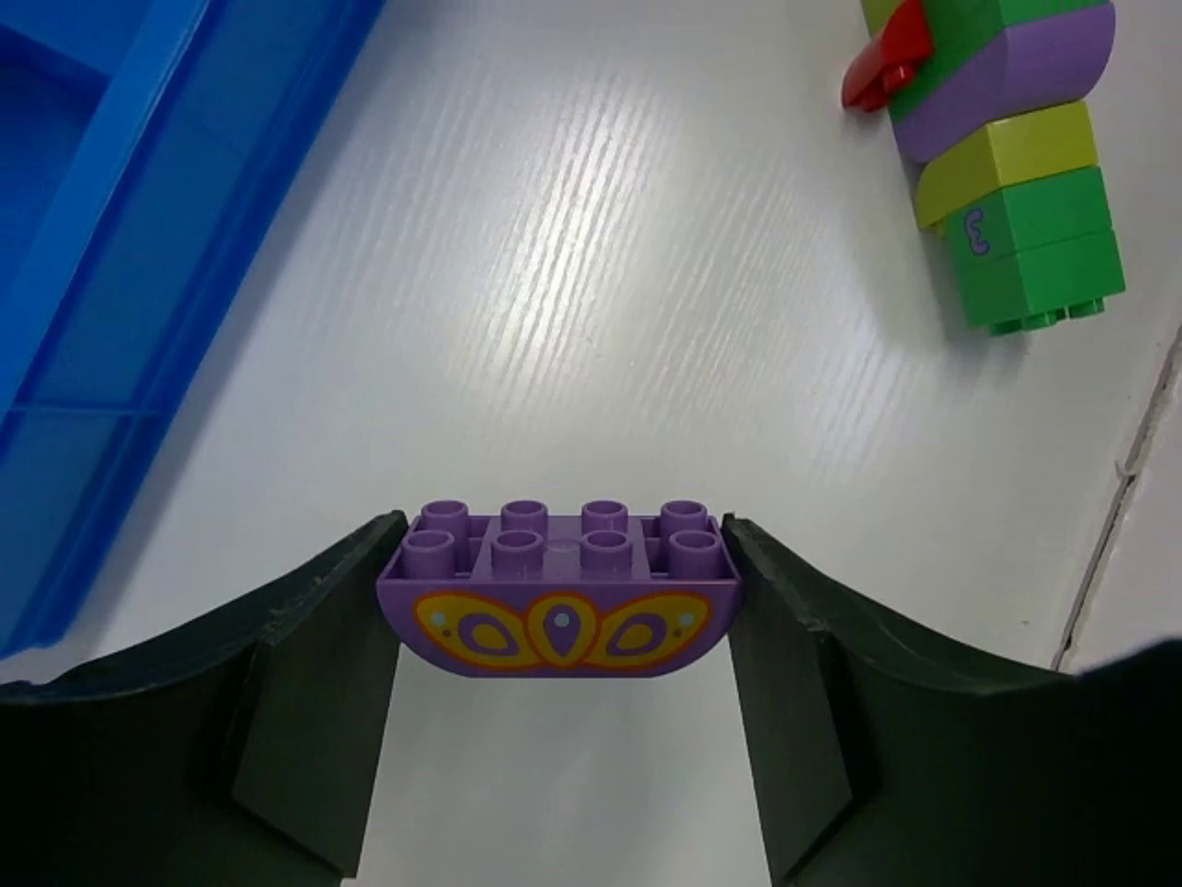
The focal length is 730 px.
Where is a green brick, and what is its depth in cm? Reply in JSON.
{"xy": [1037, 213], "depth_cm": 20.9}
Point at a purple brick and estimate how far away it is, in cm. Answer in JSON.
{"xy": [604, 592], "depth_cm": 11.8}
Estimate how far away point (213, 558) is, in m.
0.239
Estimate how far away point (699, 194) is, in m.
0.248
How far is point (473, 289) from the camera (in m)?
0.244
